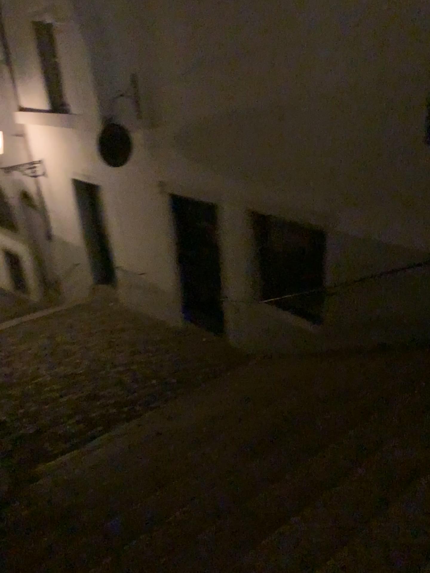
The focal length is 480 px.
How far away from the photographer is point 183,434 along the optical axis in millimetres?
4172

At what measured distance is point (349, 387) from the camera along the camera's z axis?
3871mm

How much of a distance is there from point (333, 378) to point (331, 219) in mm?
1596

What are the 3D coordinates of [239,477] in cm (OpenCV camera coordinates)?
(15, 119, 289)

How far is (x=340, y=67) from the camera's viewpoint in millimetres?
4156

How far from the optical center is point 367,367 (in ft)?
14.2

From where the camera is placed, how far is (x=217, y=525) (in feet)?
7.82

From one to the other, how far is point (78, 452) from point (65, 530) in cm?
176

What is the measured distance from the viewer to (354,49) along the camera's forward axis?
400 centimetres

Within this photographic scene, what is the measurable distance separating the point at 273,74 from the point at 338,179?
128 cm

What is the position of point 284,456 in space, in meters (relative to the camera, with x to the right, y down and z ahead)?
(0.44, 1.09, 2.95)

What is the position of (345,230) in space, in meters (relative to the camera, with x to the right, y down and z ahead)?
(1.29, -0.49, 4.71)

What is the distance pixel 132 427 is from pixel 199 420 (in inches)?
37.9

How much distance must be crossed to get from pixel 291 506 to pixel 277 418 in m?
1.38

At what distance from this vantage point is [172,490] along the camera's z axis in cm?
306

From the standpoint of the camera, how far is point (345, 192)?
4559 mm

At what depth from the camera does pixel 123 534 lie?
267cm

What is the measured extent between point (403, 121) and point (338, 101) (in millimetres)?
657

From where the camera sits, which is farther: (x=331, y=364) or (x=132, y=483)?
(x=331, y=364)
